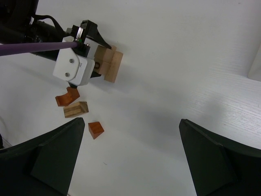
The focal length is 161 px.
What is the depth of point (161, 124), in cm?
34.0
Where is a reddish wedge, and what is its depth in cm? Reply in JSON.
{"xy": [96, 129], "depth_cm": 38.3}
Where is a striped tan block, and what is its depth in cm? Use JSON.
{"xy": [75, 109], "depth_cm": 40.9}
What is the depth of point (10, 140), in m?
0.581
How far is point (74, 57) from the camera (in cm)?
21.7
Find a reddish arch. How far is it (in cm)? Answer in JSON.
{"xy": [67, 98], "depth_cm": 44.7}
